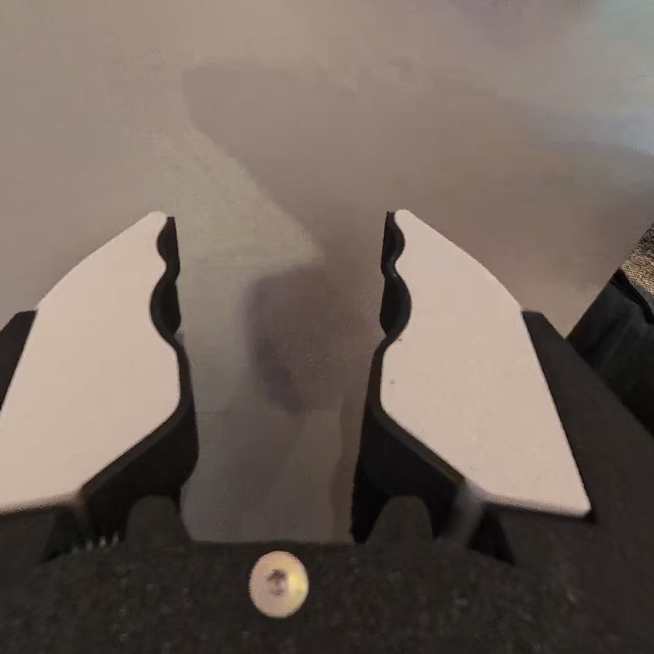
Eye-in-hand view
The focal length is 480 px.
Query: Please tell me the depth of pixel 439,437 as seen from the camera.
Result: About 7.3 cm from the camera.
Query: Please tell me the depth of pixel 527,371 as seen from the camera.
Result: About 8.4 cm from the camera.
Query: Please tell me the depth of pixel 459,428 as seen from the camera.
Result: About 7.4 cm from the camera.
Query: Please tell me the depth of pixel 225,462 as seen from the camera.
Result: About 16.5 cm from the camera.
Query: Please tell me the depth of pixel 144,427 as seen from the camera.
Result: About 7.0 cm from the camera.
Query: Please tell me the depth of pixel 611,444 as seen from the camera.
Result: About 7.4 cm from the camera.
